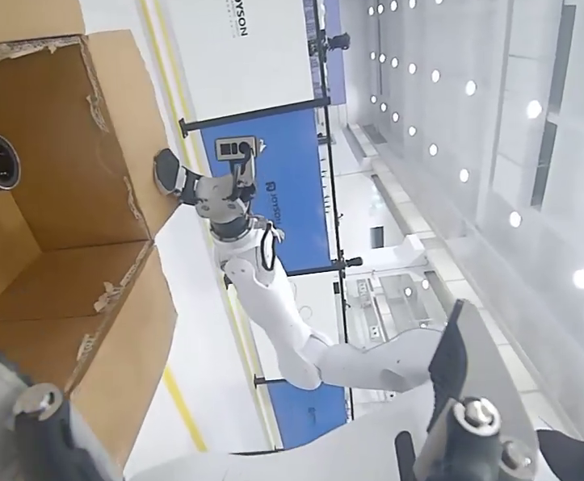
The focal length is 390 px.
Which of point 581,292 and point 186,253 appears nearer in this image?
point 186,253

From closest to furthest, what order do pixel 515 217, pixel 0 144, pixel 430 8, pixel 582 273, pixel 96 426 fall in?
pixel 96 426, pixel 0 144, pixel 582 273, pixel 515 217, pixel 430 8

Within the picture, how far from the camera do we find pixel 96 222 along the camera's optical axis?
448 mm

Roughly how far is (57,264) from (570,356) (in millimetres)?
6350

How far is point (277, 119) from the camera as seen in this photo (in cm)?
308.7

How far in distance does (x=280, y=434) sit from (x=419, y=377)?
3874mm

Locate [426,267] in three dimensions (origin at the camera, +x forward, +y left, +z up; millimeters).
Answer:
(7300, -2482, -507)

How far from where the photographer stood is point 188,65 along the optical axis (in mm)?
2877

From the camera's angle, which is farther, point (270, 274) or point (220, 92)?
point (220, 92)

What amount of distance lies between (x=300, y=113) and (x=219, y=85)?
2.069 feet

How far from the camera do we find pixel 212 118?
3.071 m

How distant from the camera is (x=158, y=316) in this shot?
456 millimetres

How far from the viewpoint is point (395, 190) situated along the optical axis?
7.884m

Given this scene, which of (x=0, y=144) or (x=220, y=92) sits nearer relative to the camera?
(x=0, y=144)

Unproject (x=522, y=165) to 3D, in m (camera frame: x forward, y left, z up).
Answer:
(5.849, -3.318, 1.070)

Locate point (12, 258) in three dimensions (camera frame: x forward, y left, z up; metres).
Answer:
(0.419, 0.320, -0.019)

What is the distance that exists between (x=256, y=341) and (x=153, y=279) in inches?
139.29

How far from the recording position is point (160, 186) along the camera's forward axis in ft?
1.669

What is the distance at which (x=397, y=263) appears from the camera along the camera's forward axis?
7.311m

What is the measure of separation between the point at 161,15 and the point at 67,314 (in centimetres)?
292.0

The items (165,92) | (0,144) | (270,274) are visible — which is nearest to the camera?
(0,144)

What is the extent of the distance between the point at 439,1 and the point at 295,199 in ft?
18.964

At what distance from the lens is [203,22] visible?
2739 mm
